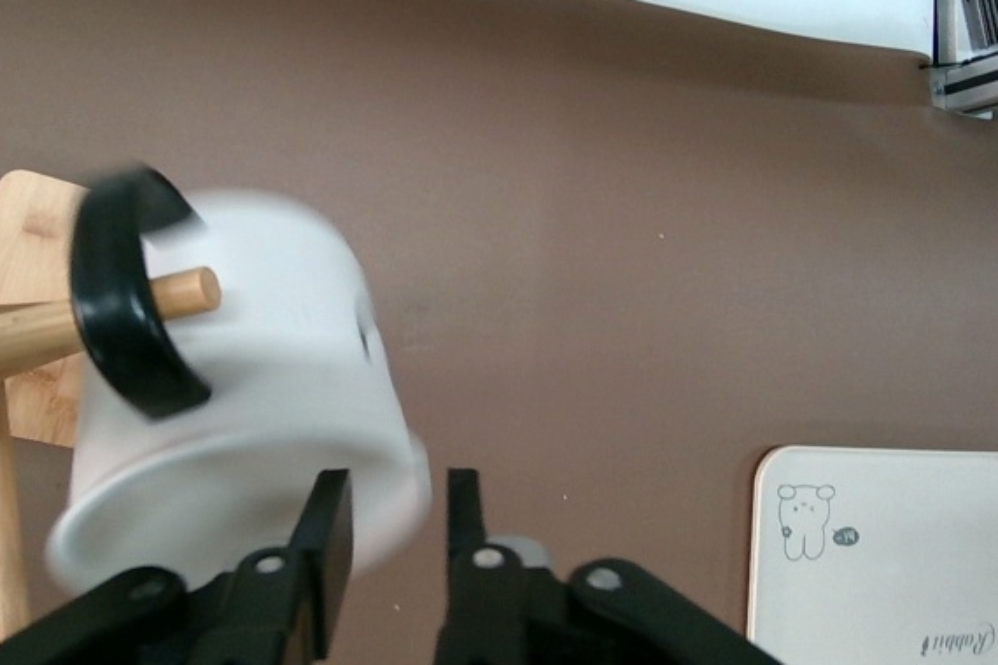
TCP lateral offset to the white cup - 44 mm left
tool tip to the black loop handle - 77 mm
vertical aim offset for the white cup, gripper frame - 9 mm up
